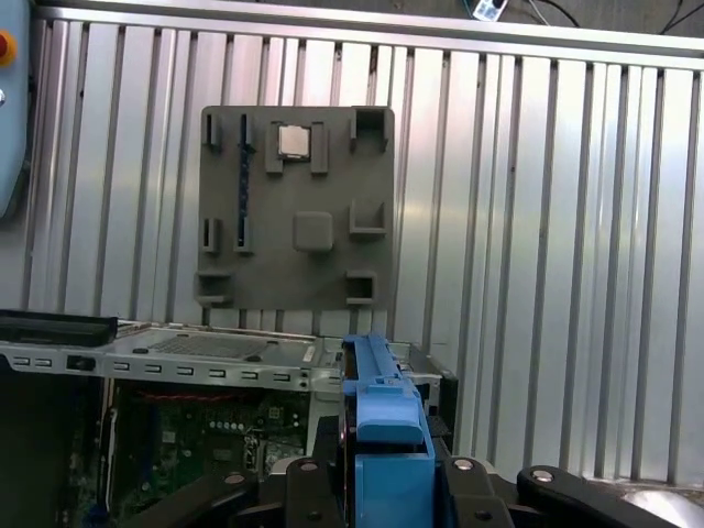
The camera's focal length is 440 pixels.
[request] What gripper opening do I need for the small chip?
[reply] 3.1cm.
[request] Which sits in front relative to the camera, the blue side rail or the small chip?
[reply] The blue side rail.
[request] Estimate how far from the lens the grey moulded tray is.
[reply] 46.4cm.
